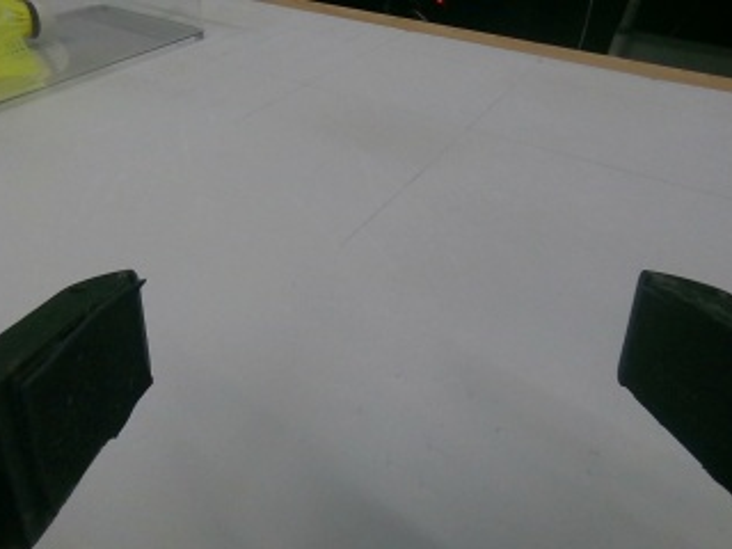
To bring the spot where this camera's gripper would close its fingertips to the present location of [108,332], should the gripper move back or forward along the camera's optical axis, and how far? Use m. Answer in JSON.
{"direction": "back", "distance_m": 0.037}

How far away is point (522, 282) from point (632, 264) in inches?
1.97

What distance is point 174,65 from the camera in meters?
0.358

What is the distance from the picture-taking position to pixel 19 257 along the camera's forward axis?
0.646 feet

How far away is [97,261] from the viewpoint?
19.8 centimetres

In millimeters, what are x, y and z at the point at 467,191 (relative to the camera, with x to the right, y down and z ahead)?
(49, -41, 247)

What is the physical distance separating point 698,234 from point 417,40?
0.279 meters

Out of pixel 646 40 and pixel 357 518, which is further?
pixel 646 40

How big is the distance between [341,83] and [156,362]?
24.7 centimetres

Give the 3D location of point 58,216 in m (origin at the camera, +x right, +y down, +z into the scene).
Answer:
(-0.141, -0.027, 0.219)

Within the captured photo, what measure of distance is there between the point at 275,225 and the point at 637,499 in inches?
6.42

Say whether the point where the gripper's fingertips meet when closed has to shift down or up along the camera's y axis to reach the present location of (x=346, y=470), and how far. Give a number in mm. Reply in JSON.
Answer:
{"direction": "down", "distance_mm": 46}

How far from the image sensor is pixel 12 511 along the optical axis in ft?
0.192

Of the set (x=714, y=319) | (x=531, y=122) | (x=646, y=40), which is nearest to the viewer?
(x=714, y=319)

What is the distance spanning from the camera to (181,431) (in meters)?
0.144

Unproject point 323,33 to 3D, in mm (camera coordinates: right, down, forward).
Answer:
(-37, -206, 423)

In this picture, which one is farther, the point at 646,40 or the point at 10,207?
the point at 646,40

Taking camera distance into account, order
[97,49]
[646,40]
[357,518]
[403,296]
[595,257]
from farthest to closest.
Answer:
[646,40] > [97,49] > [595,257] > [403,296] > [357,518]

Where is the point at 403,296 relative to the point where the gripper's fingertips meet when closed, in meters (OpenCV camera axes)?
(0.011, 0.000, 0.078)

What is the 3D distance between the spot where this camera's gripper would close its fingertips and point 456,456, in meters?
0.058

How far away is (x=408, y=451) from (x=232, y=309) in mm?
82

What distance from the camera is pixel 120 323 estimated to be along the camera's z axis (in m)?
0.079

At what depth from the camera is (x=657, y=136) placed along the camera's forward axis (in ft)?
0.977

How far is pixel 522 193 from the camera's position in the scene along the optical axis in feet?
0.811

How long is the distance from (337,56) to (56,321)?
35.9 cm

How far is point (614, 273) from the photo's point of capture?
0.206m
